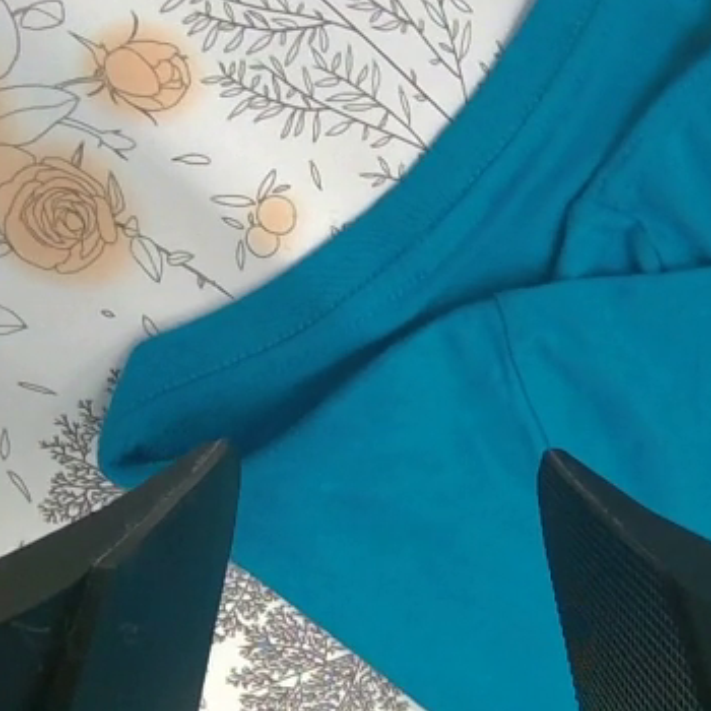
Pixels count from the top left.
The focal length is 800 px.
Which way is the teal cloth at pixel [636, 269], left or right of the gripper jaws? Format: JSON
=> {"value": "right"}
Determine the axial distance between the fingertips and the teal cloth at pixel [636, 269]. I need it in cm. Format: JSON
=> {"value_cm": 8.8}
